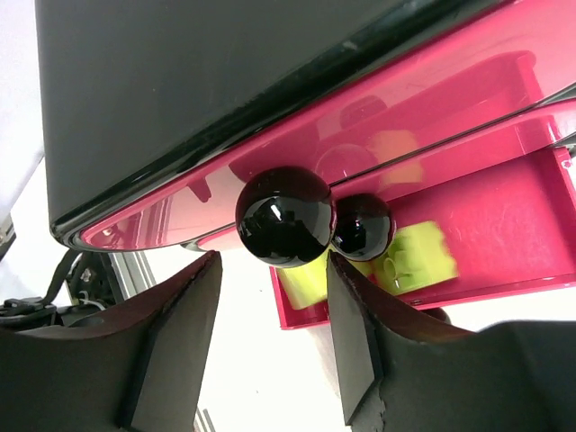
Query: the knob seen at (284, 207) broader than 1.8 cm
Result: Yes
